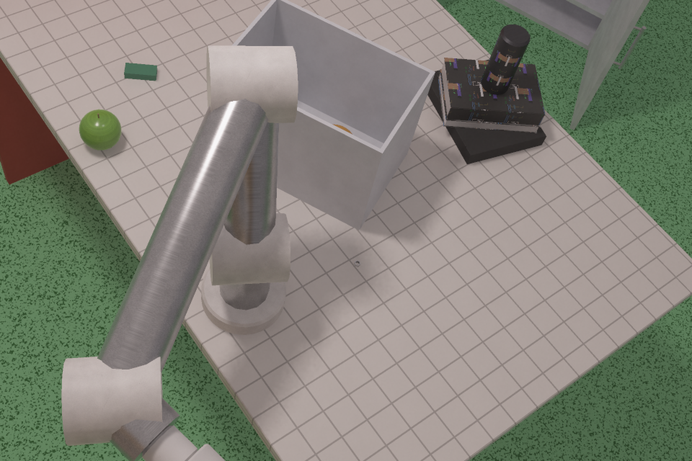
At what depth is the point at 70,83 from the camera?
159.0 cm

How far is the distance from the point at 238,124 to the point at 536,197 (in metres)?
0.706

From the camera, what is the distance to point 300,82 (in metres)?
1.604

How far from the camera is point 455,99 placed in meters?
1.601

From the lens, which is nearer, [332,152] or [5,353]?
[332,152]

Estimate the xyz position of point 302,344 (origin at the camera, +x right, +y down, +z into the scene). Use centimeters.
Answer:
(-6.9, 18.0, 138.3)

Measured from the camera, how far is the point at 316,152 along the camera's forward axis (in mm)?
1406

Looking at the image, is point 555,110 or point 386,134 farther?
point 555,110

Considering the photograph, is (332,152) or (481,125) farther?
(481,125)

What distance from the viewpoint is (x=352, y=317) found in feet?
4.665

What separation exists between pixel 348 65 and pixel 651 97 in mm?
1548

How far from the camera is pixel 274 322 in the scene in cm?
139.0

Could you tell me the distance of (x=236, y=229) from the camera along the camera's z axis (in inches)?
48.14

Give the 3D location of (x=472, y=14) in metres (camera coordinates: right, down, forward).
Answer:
(0.405, -0.690, 2.810)

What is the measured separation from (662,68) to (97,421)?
7.687ft

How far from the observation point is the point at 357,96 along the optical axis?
1.561 meters

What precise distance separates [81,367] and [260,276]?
0.316m

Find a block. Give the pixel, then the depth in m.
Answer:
[140,71], 1.611 m
